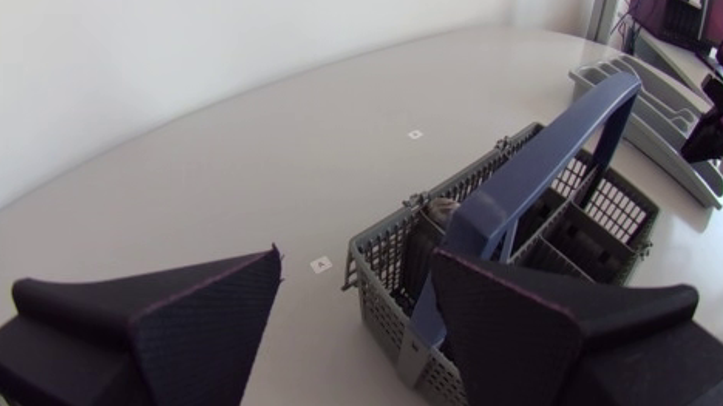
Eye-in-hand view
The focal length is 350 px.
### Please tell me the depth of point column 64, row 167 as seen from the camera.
approx. 44.7 cm

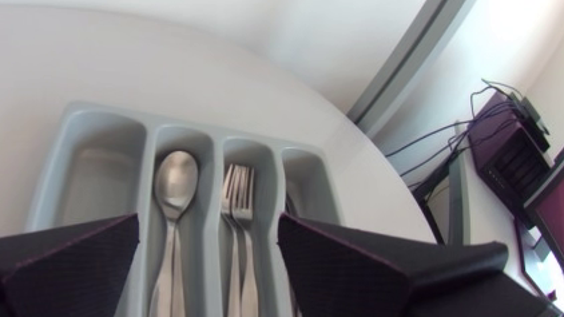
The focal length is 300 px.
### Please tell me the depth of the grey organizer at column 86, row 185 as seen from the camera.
approx. 24.7 cm

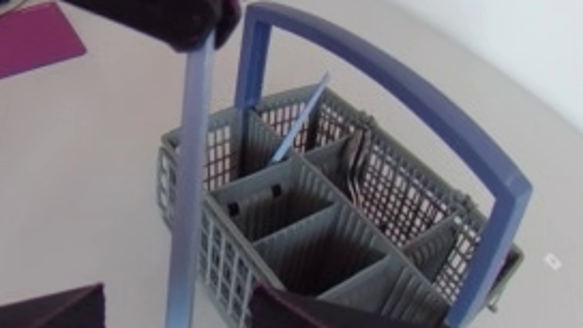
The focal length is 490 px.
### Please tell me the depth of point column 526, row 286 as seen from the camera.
approx. 41.7 cm

